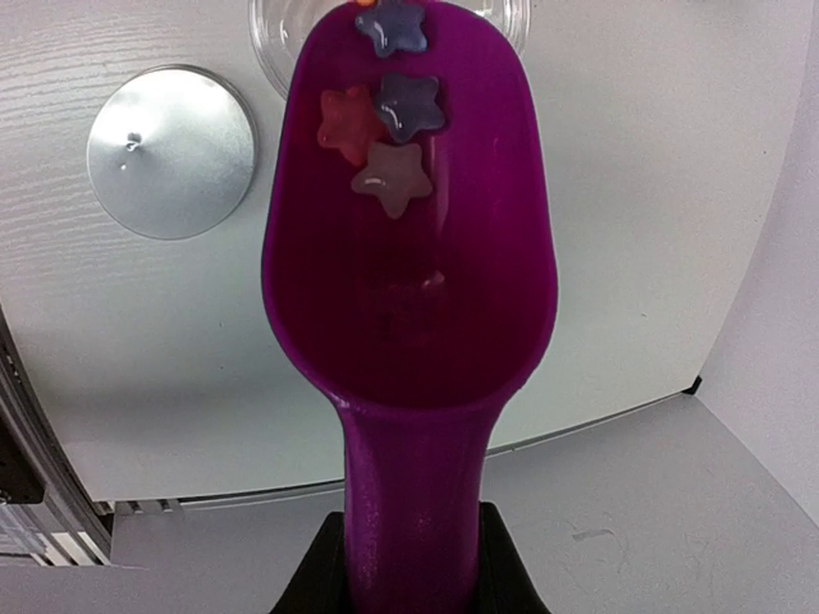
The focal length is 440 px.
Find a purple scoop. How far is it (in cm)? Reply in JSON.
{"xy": [416, 316], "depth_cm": 10.3}
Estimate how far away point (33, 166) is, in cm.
16.0
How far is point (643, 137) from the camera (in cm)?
27.3
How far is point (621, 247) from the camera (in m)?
0.32
